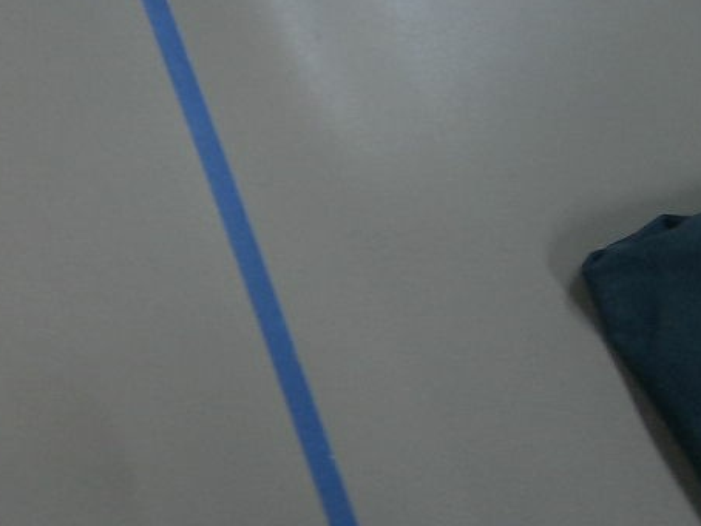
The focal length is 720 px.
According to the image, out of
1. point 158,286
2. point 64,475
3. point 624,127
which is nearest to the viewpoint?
point 64,475

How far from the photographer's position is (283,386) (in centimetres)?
26.6

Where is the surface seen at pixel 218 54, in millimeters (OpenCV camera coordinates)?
(-56, -88, 299)

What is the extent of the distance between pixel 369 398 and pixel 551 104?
0.535 ft

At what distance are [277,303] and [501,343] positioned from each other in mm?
92

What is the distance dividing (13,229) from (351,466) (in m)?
0.15

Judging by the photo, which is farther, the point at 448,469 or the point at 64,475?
the point at 448,469

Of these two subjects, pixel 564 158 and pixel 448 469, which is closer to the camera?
pixel 448 469

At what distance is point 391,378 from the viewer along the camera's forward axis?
27.7 cm

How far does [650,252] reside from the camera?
30.9cm

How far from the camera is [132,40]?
0.29 m

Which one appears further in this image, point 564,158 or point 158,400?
point 564,158

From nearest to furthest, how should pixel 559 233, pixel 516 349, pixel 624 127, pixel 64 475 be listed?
1. pixel 64 475
2. pixel 516 349
3. pixel 559 233
4. pixel 624 127

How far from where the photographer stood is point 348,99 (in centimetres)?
30.8

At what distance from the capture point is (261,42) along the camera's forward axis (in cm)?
30.6

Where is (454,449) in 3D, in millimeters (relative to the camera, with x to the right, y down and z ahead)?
(39, 70, 276)

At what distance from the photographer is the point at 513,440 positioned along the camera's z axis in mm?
282

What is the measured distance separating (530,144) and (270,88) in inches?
4.66

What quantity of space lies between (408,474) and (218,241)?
0.11 metres

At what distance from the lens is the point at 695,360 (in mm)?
303

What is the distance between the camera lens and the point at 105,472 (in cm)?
24.3

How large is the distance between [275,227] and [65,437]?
4.22 inches

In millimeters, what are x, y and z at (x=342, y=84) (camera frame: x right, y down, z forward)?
(-4, -78, 310)
